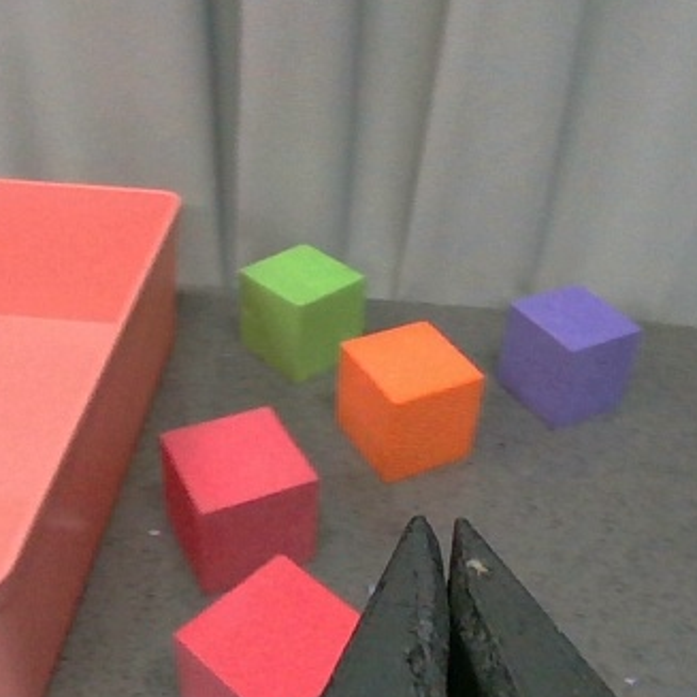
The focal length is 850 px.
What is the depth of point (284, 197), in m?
0.607
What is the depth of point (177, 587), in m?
0.421
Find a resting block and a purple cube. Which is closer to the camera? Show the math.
Resting block: at (256, 657), depth ≈ 32.1 cm
Purple cube: at (570, 346), depth ≈ 50.9 cm
Comparison: 32.1 < 50.9
Closer to the camera: resting block
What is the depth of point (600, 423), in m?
0.553
